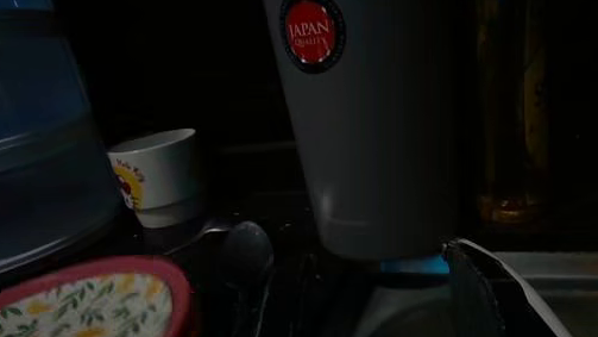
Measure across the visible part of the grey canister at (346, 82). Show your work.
True size ≈ 11.3 cm
Opposite edges: (284, 89), (454, 72)
Apparent size = sqrt((454 - 284)^2 + (89 - 72)^2) = 171 px
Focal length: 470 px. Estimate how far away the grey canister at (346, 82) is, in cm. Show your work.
Depth = focal length * true size / apparent size = 470 * 11.3 / 171 = 31.1 cm
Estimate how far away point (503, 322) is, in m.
0.075
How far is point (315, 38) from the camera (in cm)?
28.1
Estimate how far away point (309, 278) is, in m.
0.091
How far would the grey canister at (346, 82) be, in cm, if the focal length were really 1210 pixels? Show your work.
Depth = focal length * true size / apparent size = 1210 * 11.3 / 171 = 80.0 cm
